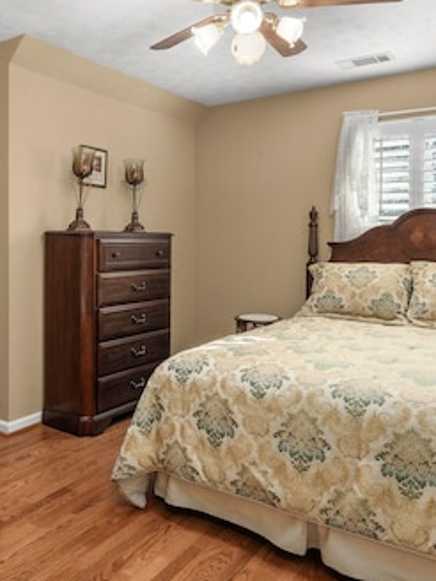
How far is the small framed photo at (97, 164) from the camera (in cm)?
401.2
